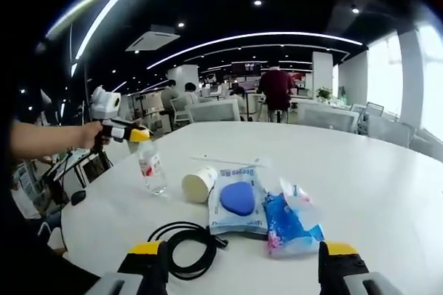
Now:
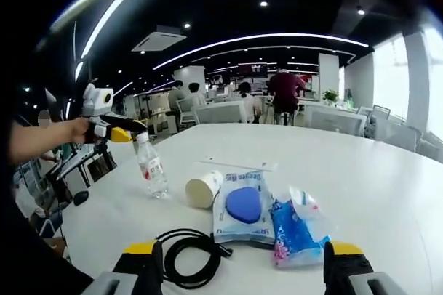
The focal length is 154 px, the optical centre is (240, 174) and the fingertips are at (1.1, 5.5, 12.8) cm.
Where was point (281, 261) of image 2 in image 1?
[274, 250]
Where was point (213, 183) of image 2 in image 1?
[208, 178]
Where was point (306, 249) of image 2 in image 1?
[298, 238]
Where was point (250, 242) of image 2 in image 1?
[244, 233]
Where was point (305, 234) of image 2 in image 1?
[297, 224]
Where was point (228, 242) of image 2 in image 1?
[223, 233]
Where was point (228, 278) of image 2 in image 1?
[223, 268]
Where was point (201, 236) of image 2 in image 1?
[197, 228]
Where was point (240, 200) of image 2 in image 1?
[234, 194]
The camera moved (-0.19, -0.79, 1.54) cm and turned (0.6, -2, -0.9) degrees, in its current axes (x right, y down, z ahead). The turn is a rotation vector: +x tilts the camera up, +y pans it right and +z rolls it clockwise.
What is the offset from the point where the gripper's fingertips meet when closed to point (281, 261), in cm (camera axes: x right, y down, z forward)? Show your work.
Match in image 1: (274, 250)
Lens distortion: too large to triangulate
Depth by eye ~ 20.0 cm
Right of the camera ~ 6.2 cm
Down from the camera ~ 13.2 cm
From the fingertips = (right, down, depth) - fingertips = (6.2, 13.2, 20.0) - (1.1, 5.5, 12.8) = (5.1, 7.7, 7.2) cm
Is that point where the fingertips would close? no
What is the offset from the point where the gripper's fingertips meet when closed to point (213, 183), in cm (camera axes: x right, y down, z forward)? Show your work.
Match in image 1: (208, 178)
Lens distortion: small
Without the rotation = (208, 178) rotated by (-0.6, 2, 0.9) degrees = (213, 179)
Parallax in y = 179 - 183 = -4 px, too small to triangulate
Depth by eye ~ 34.3 cm
Right of the camera ~ -5.9 cm
Down from the camera ~ 1.9 cm
From the fingertips = (right, down, depth) - fingertips = (-5.9, 1.9, 34.3) - (1.1, 5.5, 12.8) = (-7.0, -3.6, 21.5) cm
Is that point where the fingertips would close? no
